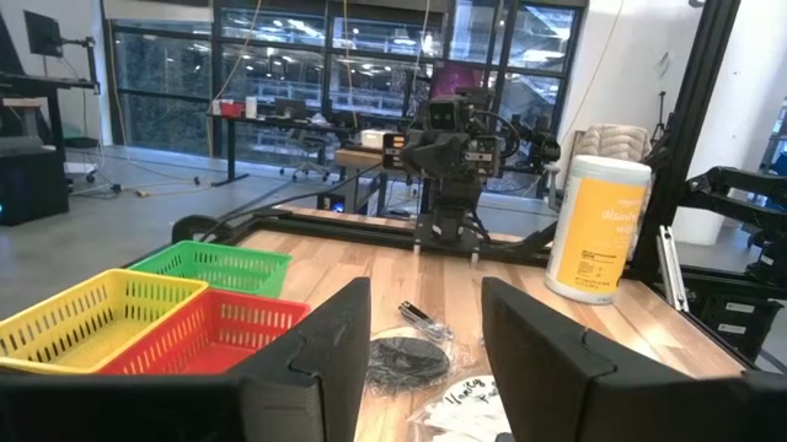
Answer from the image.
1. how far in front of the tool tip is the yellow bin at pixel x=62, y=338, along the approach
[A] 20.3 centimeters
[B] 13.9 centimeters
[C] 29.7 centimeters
A
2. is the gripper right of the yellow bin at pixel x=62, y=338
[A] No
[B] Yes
B
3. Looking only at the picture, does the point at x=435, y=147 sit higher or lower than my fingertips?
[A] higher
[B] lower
A
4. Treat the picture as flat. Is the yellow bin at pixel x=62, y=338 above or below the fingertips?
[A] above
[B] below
B
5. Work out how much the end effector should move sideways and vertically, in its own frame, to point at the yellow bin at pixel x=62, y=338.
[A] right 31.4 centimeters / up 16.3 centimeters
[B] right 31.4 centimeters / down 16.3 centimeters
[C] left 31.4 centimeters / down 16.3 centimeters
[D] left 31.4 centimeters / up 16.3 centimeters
C
